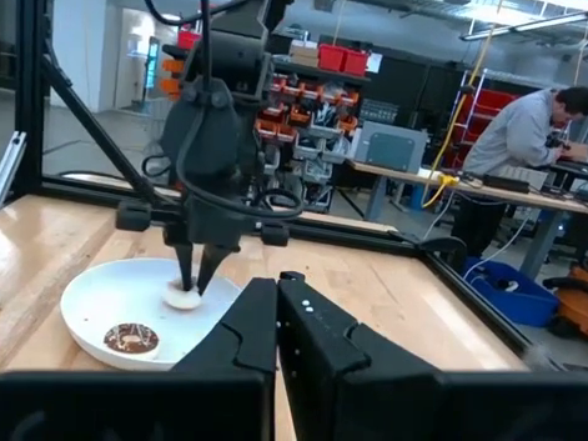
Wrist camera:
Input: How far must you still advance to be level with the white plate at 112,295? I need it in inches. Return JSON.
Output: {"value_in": 11.3}
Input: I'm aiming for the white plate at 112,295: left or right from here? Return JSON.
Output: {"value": "left"}
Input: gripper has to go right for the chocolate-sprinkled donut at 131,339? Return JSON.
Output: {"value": false}
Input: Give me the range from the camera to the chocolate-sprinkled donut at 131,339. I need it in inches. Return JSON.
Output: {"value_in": 14.1}
